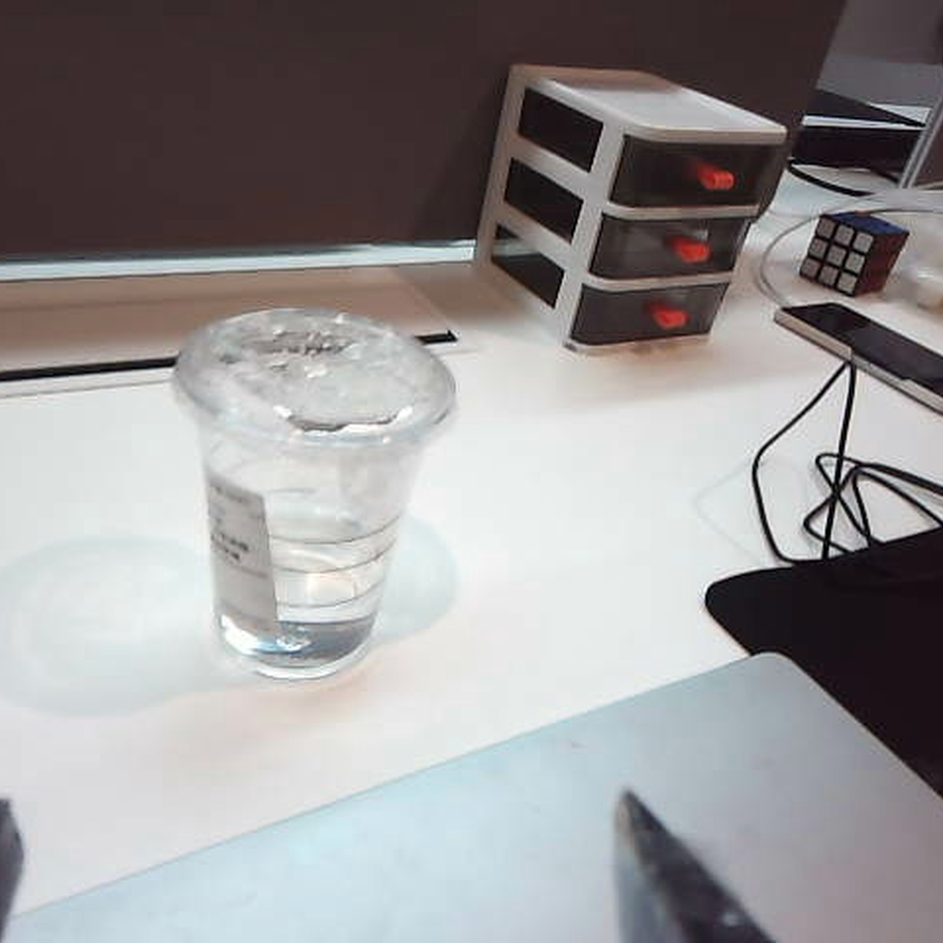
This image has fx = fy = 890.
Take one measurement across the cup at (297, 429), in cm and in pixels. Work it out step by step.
True size ≈ 13.4 cm
Edges: (222, 639), (340, 312)
Apparent size = √((340 - 222)² + (639 - 312)²) = 348 px
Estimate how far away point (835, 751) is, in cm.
32.7
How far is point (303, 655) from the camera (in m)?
0.338
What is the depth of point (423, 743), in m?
0.330
